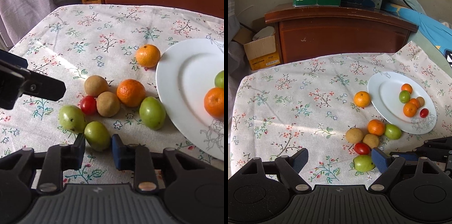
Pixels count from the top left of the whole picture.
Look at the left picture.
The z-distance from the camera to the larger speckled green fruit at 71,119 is 16.9 cm.
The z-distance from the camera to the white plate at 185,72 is 20.5 cm.
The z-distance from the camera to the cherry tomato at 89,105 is 18.6 cm.
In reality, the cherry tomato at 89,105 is 1.9 cm wide.
